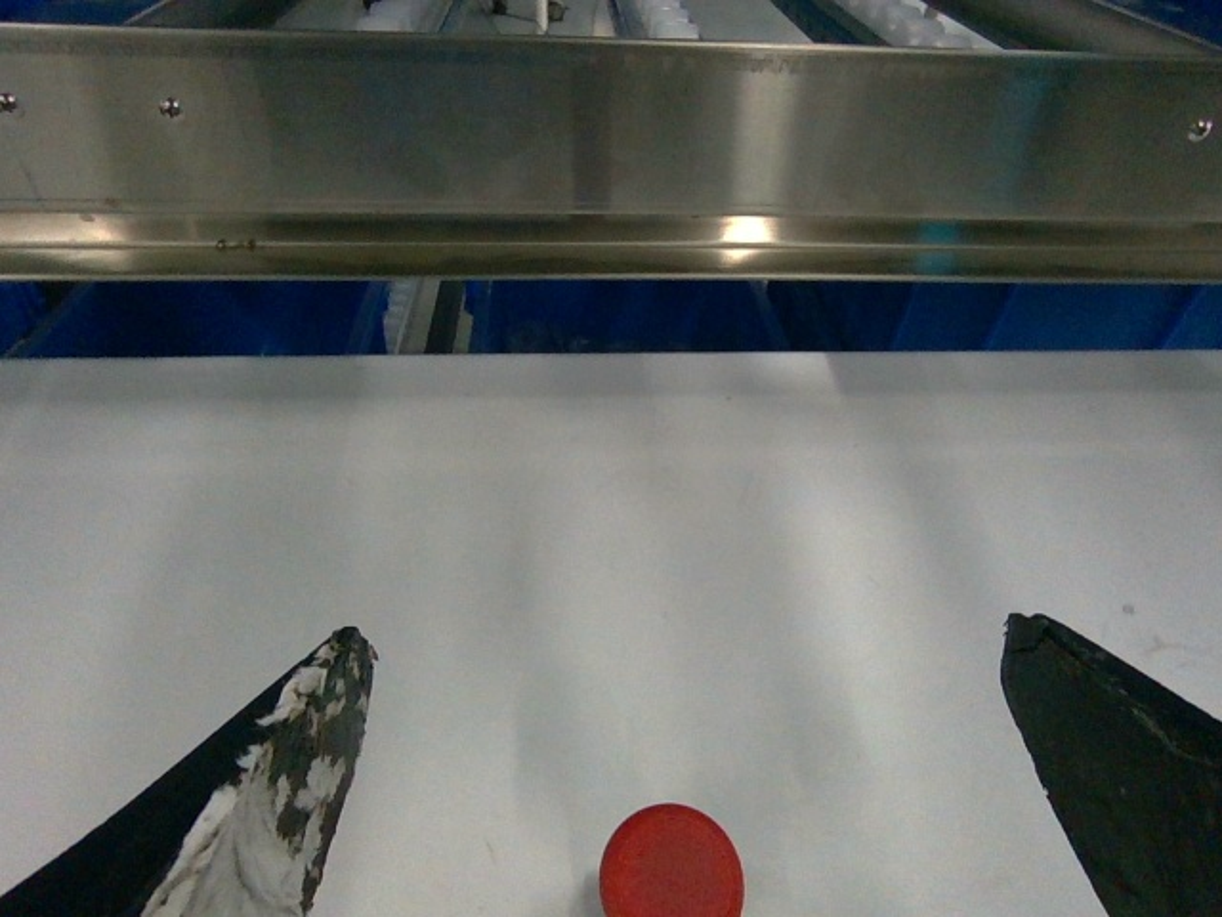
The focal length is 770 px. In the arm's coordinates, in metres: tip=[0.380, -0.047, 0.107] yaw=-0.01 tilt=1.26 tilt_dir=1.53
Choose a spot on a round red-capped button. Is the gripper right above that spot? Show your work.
Round red-capped button: pixel (673, 864)
Going straight down, the gripper lands at: (632, 888)
Gap right in the picture ≈ 0.011 m
Gap up in the picture ≈ 0.006 m
Picture right, in the arm's axes = (cos(yaw), sin(yaw)) = (cos(-0.01), sin(-0.01)) = (1.000, -0.010)
Picture up, in the arm's axes = (-sin(yaw), cos(yaw)) = (0.010, 1.000)
Move = gap right × picture right + gap up × picture up = 0.011 × (1.000, -0.010) + 0.006 × (0.010, 1.000) = (0.011, 0.006) m
Goal = tip + move = (0.380, -0.047) + (0.011, 0.006) = (0.391, -0.041) m
Distance to move = √(0.011² + 0.006²) = 0.013 m
Lined up (within 0.02 m)? 0.013 < 0.02, so yes
